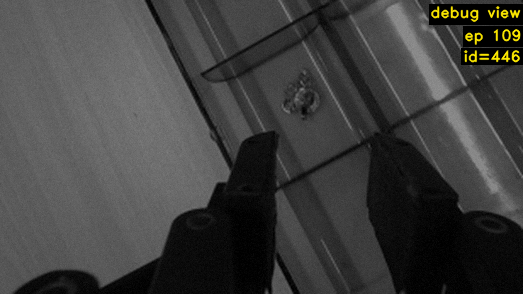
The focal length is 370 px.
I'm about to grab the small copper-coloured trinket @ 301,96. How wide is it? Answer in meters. roughly 0.018 m
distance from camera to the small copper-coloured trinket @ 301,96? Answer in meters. roughly 0.180 m
